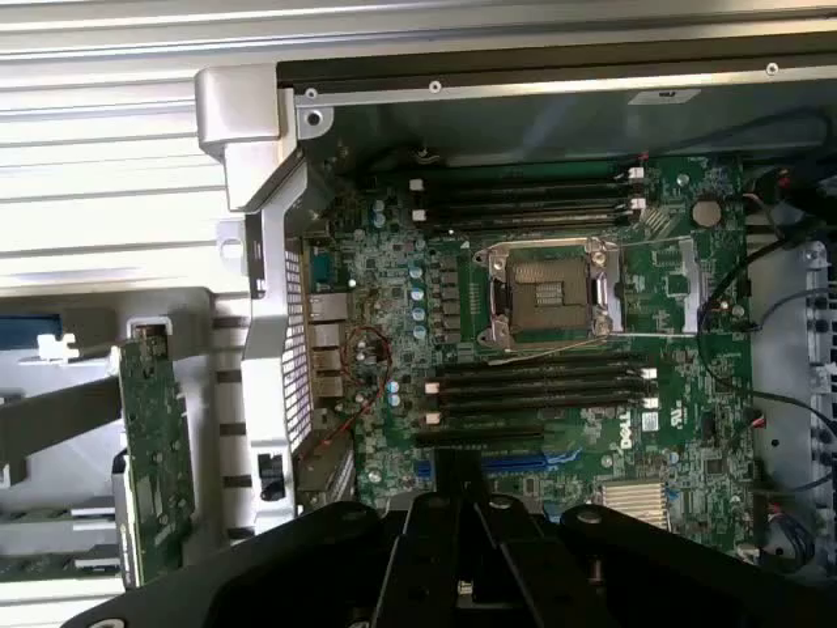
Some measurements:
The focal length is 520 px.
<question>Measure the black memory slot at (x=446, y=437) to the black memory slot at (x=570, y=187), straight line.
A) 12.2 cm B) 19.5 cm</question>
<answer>B) 19.5 cm</answer>
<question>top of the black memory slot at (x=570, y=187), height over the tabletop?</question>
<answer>1.6 cm</answer>
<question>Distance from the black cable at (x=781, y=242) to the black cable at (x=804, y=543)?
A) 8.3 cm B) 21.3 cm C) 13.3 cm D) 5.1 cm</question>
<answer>B) 21.3 cm</answer>
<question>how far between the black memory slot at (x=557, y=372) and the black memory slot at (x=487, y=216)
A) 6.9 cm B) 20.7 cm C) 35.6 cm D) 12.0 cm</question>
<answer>D) 12.0 cm</answer>
